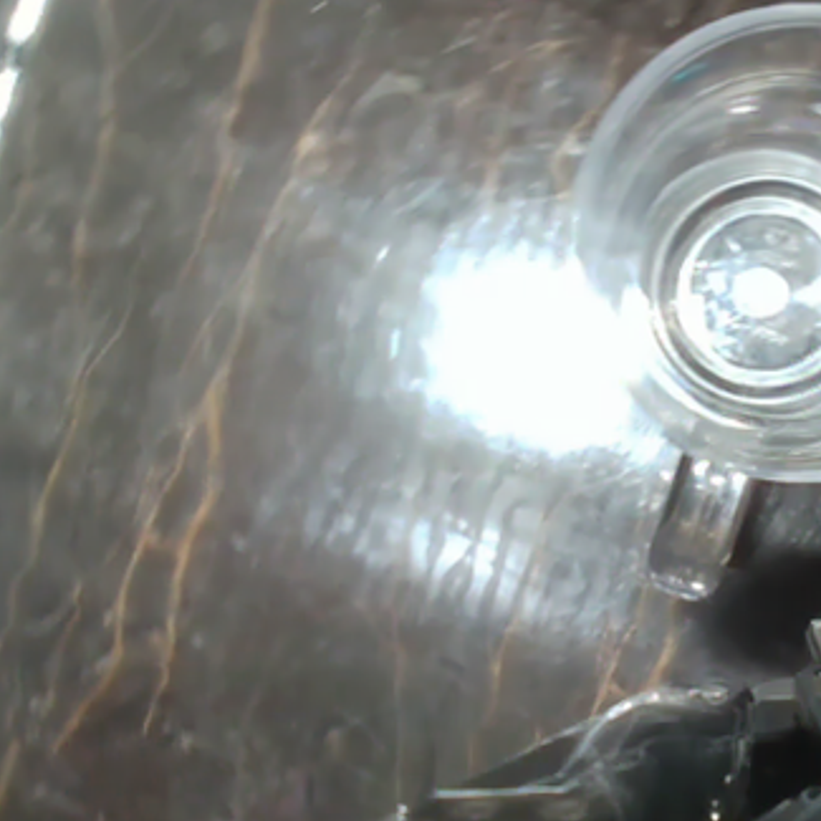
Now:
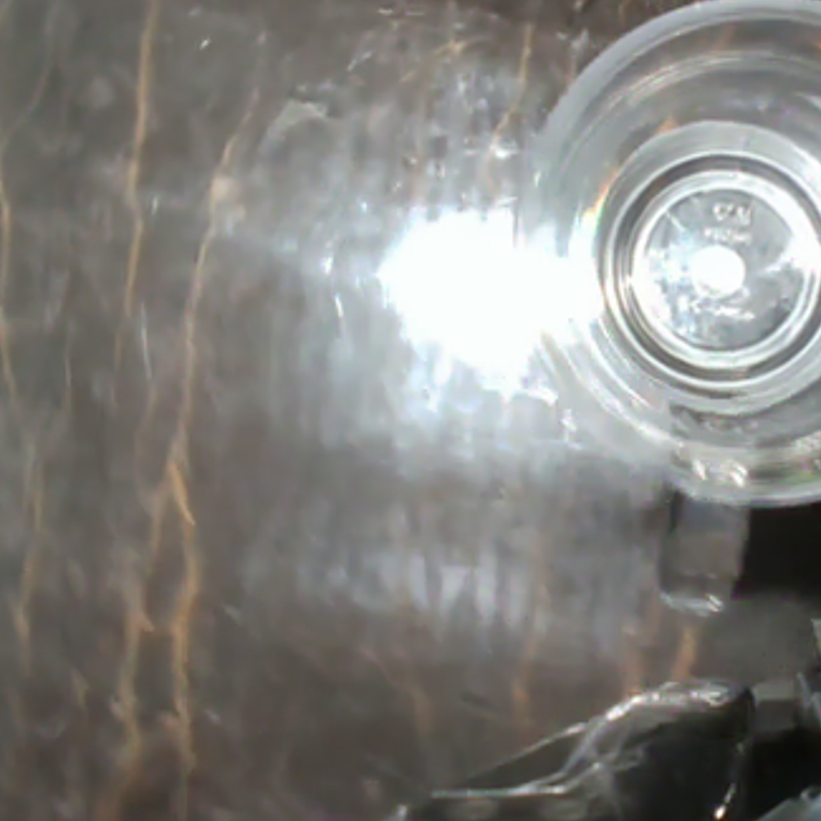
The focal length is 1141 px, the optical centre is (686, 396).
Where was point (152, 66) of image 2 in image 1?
[268, 22]
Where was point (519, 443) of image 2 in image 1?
[541, 425]
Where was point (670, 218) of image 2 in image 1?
[724, 235]
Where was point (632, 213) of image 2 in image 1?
[688, 224]
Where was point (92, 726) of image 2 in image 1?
[80, 629]
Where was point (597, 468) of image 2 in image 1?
[610, 460]
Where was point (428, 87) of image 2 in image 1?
[517, 79]
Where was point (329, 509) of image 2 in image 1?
[350, 458]
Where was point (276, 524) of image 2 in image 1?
[297, 464]
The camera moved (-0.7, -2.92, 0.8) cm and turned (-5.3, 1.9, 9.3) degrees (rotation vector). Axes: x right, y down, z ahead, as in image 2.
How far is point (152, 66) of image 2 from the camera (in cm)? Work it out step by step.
In image 1: (268, 22)
Lens distortion: small
With the camera's turn undone = (268, 22) rotated by (5.3, -1.9, -9.3) degrees = (143, -24)
Shift in y = -24 - 66 = -90 px
Pixels from centre = -24 - 396 = -420 px
Depth = (focal length * move down - pixels from centre * move ahead) / shift = (1141 * (-2.92) - (-420) * 0.8) / (-90) = (-3331.72 - (-336)) / (-90) = -2995.72 / (-90) = 33.3 cm
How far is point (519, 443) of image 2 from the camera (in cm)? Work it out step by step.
In image 1: (541, 425)
Lens distortion: small
With the camera's turn undone = (541, 425) rotated by (5.3, -1.9, -9.3) degrees = (500, 346)
Shift in y = 346 - 443 = -97 px
Pixels from centre = 346 - 396 = -50 px
Depth = (focal length * move down - pixels from centre * move ahead) / shift = (1141 * (-2.92) - (-50) * 0.8) / (-97) = (-3331.72 - (-40)) / (-97) = -3291.72 / (-97) = 33.9 cm
